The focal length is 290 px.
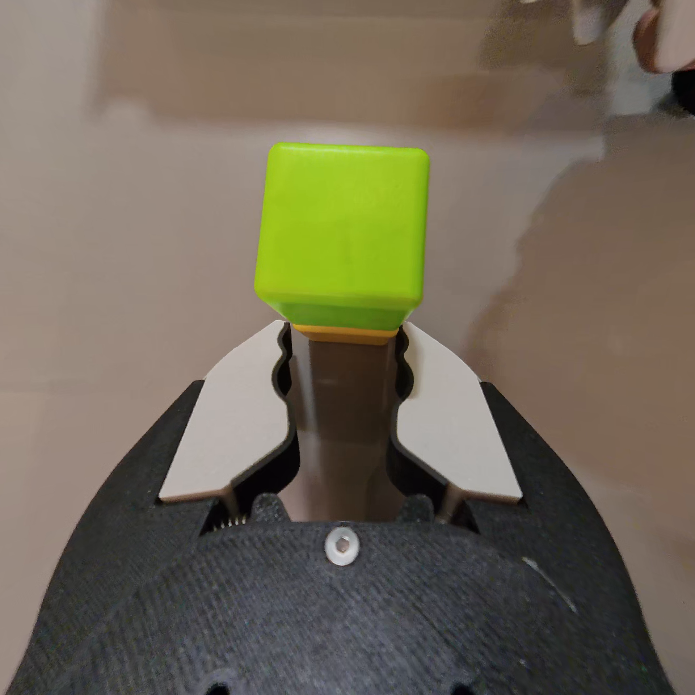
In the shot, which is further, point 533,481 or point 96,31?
point 96,31

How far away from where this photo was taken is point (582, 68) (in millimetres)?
160

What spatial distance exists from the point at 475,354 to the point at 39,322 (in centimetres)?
23.5

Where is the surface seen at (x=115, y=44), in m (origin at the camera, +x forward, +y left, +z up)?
(0.171, 0.136, 0.178)

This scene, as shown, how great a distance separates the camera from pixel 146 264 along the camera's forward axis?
16.0 centimetres

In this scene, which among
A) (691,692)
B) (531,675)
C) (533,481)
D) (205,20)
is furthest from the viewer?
(205,20)

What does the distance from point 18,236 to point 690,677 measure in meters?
0.40

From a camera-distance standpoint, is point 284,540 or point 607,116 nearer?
point 284,540

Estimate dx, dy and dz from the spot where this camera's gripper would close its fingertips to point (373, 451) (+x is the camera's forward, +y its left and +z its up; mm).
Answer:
(4, -14, -62)

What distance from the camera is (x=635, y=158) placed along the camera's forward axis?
0.508 ft

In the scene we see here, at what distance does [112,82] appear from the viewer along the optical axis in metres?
0.17

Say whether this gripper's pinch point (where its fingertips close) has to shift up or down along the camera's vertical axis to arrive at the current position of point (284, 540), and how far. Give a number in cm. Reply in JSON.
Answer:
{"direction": "down", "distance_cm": 4.3}

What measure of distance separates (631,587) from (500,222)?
155 mm

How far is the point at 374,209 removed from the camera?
0.07 meters

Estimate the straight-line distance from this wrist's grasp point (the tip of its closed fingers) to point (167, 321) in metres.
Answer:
0.10

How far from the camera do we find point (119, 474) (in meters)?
0.07

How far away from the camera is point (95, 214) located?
0.16 metres

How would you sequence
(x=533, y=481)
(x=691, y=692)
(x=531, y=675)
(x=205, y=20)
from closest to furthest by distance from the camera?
(x=531, y=675) < (x=533, y=481) < (x=691, y=692) < (x=205, y=20)

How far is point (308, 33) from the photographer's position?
0.17 meters

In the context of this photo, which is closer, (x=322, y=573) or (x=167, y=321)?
(x=322, y=573)

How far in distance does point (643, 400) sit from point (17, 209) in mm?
350

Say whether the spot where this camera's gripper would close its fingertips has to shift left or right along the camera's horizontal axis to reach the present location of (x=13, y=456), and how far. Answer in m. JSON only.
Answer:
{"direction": "left", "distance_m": 0.175}

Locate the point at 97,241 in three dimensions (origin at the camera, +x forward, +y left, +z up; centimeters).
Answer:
(16.2, 13.9, 5.9)

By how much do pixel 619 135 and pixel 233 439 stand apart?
23.7 cm

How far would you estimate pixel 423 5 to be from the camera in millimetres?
167

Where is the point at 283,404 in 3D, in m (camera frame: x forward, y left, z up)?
(0.083, 0.018, -0.016)

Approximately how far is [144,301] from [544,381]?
0.704ft
